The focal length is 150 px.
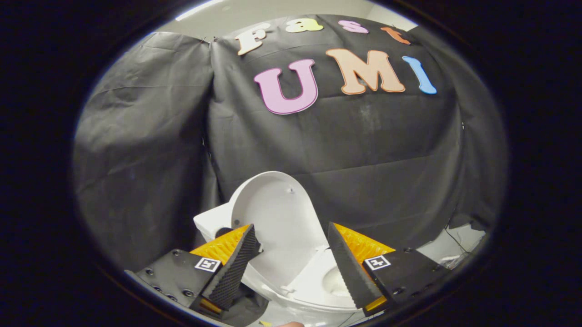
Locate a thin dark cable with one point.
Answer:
(456,240)

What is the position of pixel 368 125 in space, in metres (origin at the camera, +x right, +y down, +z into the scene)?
(0.332, -0.225, 0.578)

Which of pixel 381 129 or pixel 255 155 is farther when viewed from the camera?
pixel 255 155

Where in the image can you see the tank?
(211,222)

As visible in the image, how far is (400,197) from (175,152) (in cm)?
107.1

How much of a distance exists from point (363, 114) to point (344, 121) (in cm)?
9.8

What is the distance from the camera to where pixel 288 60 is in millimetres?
549

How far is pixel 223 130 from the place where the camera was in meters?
0.693

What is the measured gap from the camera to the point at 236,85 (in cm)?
64.2

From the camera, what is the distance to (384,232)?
2.081 ft

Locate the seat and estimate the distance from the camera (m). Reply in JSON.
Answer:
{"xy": [313, 277], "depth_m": 0.363}

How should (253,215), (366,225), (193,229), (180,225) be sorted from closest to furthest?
1. (253,215)
2. (180,225)
3. (193,229)
4. (366,225)

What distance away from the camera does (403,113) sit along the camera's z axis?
1.702 ft

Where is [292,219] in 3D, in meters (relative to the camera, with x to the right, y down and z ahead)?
(-0.006, 0.185, 0.461)

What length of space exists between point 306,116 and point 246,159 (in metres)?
0.369

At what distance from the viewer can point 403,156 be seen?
1.889 feet

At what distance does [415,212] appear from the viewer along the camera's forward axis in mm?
582

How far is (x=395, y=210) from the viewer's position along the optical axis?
0.612 m

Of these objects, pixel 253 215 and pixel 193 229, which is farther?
pixel 193 229

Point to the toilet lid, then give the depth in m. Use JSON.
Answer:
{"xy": [277, 218], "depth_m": 0.408}

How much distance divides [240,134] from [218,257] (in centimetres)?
70.5
